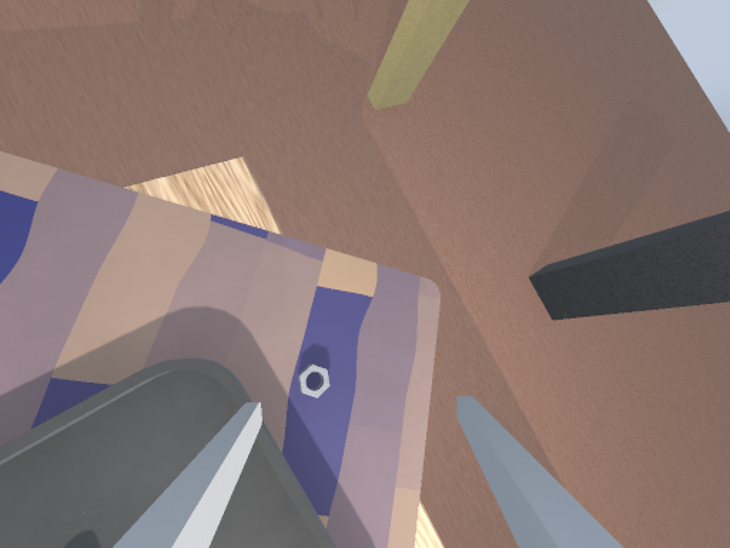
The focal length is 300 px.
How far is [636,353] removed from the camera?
65.54 inches

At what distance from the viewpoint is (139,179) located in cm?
103.7

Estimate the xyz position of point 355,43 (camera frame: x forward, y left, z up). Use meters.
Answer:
(1.510, 0.046, 1.147)

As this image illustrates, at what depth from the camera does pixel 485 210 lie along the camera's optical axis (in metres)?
1.538

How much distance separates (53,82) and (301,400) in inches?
58.31

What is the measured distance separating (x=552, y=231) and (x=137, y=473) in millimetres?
1924

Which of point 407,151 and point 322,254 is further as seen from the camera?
point 407,151

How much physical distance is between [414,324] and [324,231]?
1009 millimetres

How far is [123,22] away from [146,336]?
158.0 centimetres

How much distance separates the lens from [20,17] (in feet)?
3.384

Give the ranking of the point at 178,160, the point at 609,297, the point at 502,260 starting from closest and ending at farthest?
1. the point at 178,160
2. the point at 609,297
3. the point at 502,260

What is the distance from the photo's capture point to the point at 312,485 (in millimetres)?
201

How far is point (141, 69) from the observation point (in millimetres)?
1127

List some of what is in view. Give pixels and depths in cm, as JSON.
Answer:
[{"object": "nut", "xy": [320, 387], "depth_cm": 21.0}]

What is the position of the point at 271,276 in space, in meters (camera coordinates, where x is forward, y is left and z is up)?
(0.224, 0.069, -0.002)

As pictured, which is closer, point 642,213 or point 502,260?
point 502,260

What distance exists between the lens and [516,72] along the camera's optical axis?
190.4 centimetres

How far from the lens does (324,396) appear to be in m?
0.216
